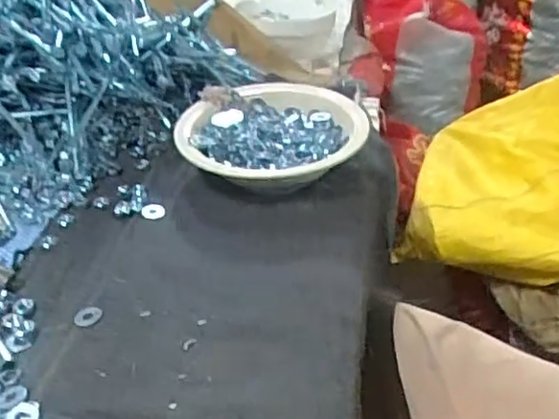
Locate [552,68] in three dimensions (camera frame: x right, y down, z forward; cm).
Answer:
(71.0, -36.6, 168.1)

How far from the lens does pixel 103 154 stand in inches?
24.88

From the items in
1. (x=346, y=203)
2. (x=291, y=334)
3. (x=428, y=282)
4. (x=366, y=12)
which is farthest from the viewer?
(x=366, y=12)

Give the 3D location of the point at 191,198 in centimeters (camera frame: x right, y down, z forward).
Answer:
(-7.8, -0.9, 57.4)

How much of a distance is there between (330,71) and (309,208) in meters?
0.315

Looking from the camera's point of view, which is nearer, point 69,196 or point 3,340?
point 3,340

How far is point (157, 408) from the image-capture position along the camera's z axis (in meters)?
0.383

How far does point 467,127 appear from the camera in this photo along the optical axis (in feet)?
2.963

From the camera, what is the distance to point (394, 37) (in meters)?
1.199

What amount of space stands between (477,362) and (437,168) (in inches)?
14.99

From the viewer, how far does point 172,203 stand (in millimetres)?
569

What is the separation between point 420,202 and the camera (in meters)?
0.787

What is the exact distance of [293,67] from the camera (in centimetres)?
79.1

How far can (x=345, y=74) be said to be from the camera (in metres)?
0.828

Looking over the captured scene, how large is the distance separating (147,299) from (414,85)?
2.688ft

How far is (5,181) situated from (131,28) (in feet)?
0.636

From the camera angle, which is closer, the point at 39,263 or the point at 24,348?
the point at 24,348

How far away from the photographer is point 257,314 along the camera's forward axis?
445 millimetres

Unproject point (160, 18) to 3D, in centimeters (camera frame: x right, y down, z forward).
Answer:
(-12.2, -19.6, 67.5)

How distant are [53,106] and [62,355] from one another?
32.0 centimetres

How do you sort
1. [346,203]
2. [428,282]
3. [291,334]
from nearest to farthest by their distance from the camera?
[291,334]
[346,203]
[428,282]

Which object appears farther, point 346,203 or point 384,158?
point 384,158

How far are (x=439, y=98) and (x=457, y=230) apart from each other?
0.532m
